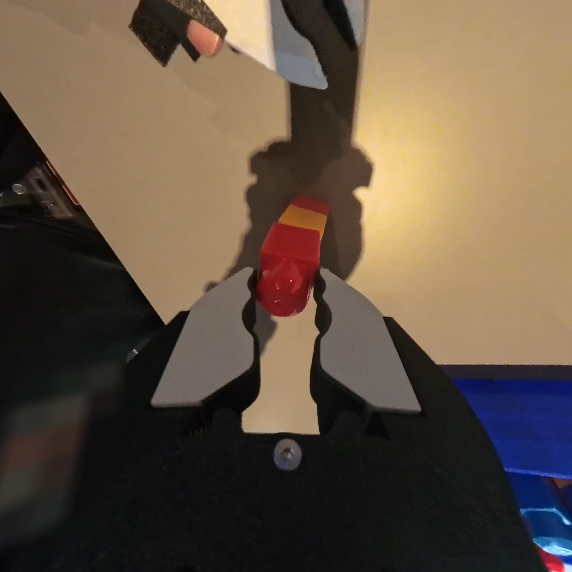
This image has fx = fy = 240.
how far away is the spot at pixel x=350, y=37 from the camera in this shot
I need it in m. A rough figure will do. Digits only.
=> 0.12
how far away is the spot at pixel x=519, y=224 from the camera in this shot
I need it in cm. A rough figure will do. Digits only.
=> 19
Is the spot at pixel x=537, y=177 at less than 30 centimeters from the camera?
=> Yes
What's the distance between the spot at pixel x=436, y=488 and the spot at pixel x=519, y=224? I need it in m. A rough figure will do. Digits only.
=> 0.24
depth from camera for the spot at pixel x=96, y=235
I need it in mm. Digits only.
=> 293
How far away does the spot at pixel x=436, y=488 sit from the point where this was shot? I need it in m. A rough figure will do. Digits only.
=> 0.04
